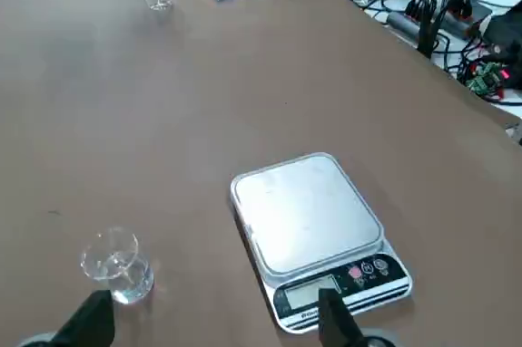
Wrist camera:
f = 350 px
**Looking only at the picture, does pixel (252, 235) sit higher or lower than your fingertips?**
Pixel (252, 235) is higher in the picture.

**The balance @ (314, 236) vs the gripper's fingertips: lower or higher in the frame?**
In the frame, the balance @ (314, 236) appears higher than the gripper's fingertips.

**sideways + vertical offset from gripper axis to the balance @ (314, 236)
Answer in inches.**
It's 3.6 inches right and 1.9 inches down in the gripper's frame.

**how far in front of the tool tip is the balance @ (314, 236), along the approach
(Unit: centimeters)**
The balance @ (314, 236) is 22.5 centimeters ahead.

